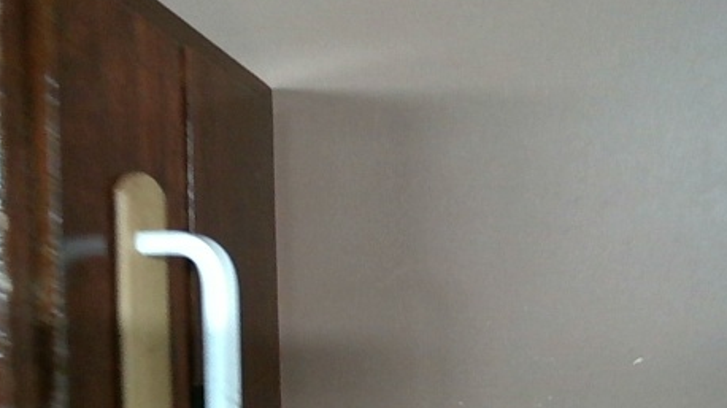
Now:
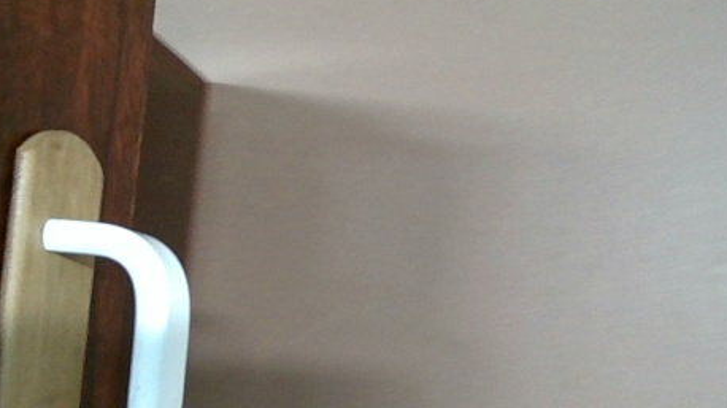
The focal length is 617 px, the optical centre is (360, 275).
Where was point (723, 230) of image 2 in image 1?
[707, 162]
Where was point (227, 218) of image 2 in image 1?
[302, 200]
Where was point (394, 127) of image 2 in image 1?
[431, 109]
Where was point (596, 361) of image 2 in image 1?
[615, 278]
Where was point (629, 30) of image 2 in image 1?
[616, 5]
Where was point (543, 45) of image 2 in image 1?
[546, 26]
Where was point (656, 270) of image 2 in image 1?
[656, 200]
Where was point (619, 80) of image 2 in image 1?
[612, 48]
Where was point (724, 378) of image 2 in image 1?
[718, 279]
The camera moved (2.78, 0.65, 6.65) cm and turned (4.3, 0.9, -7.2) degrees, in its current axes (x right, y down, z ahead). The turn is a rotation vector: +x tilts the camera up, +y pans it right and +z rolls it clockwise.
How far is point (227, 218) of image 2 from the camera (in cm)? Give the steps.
In image 1: (302, 200)
Lens distortion: small
Without the rotation = (302, 200) rotated by (-4.3, -0.9, 7.2) degrees = (300, 239)
Parallax in x = 300 - 227 = 73 px
Pixels from centre = 300 - 360 = -60 px
Depth = (focal length · move right - pixels from centre · move ahead) / parallax = (617 · 2.78 - (-60) · 6.65) / 73 = (1715.26 - (-399)) / 73 = 2114.26 / 73 = 29.0 cm
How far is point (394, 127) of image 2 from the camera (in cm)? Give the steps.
In image 1: (431, 109)
Lens distortion: small
Without the rotation = (431, 109) rotated by (-4.3, -0.9, 7.2) degrees = (437, 167)
Parallax in x = 437 - 394 = 43 px
Pixels from centre = 437 - 360 = 77 px
Depth = (focal length · move right - pixels from centre · move ahead) / parallax = (617 · 2.78 - 77 · 6.65) / 43 = (1715.26 - 512.05) / 43 = 1203.21 / 43 = 28.0 cm
